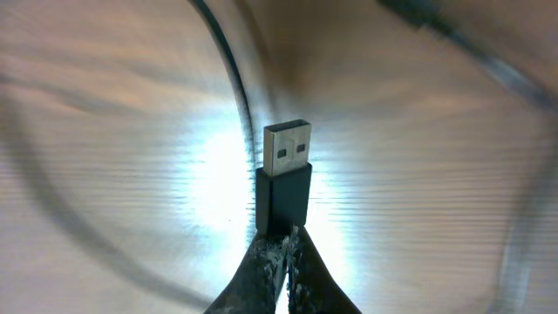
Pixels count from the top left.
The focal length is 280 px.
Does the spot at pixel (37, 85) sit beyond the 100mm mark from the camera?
Yes.

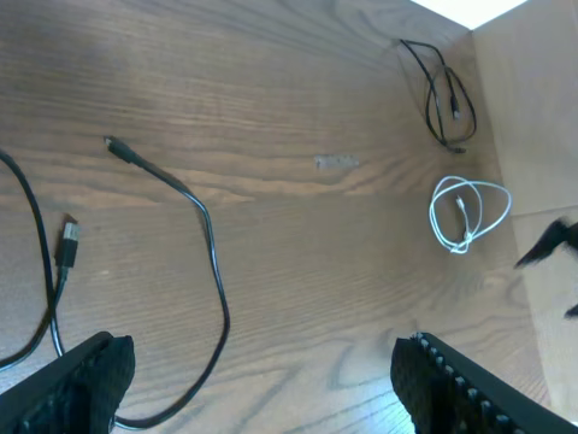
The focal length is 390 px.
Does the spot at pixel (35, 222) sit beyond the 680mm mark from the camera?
No.

